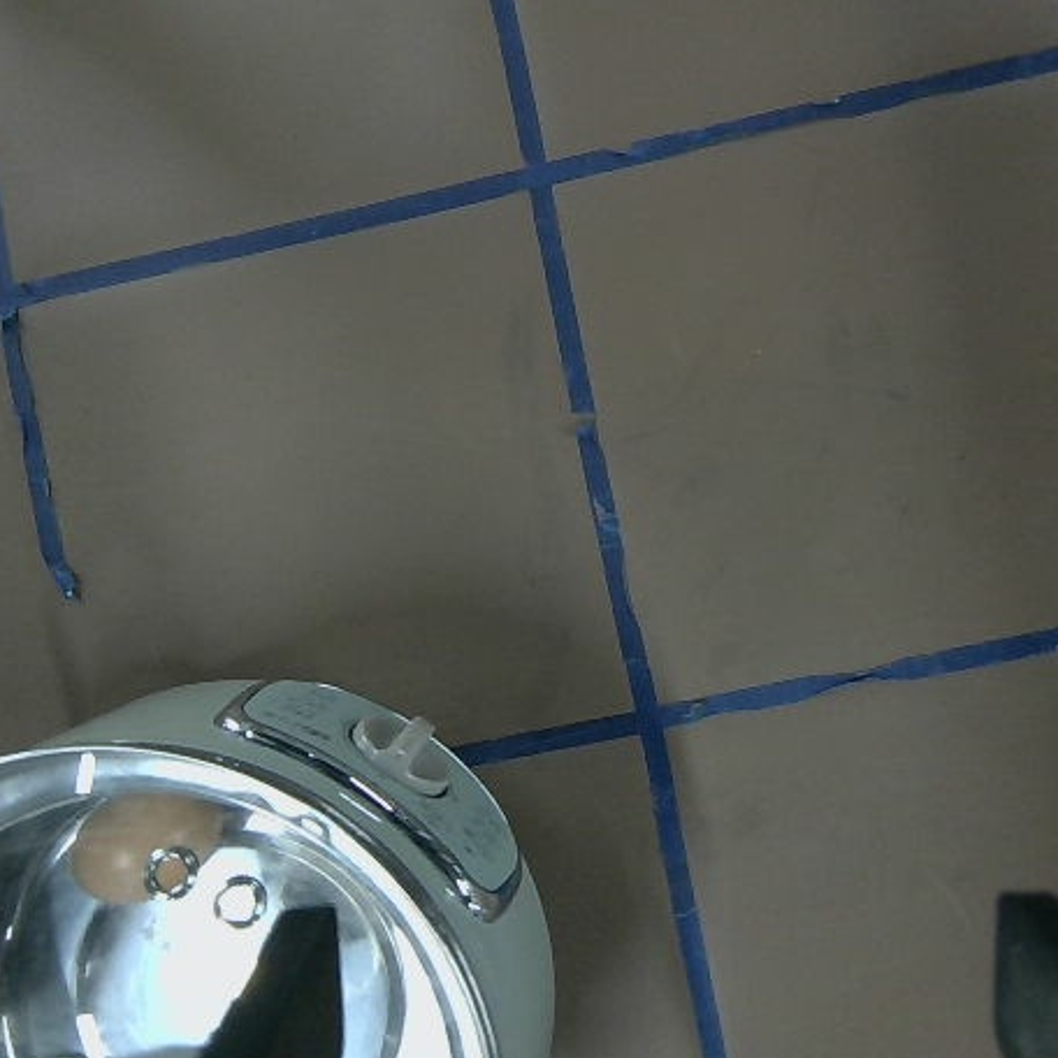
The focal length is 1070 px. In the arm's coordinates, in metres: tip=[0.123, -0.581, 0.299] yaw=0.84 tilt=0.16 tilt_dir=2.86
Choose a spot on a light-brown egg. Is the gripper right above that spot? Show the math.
Light-brown egg: pixel (140, 841)
Spot straight below the gripper: (662, 708)
Error right in the image ≈ -0.193 m
Error up in the image ≈ -0.040 m
Image right, in the arm's axes = (cos(yaw), sin(yaw)) = (cos(0.84), sin(0.84)) = (0.667, 0.745)
Image up, in the arm's axes = (-sin(yaw), cos(yaw)) = (-0.745, 0.667)
Move = error right · image right + error up · image up = -0.193 · (0.667, 0.745) + (-0.040) · (-0.745, 0.667) = (-0.099, -0.170) m
Target = tip + move = (0.123, -0.581) + (-0.099, -0.170) = (0.024, -0.751) m
Distance to move = √((-0.099)² + (-0.170)²) = 0.197 m
Lined up (within 0.02 m)? 0.197 ≥ 0.02, so no
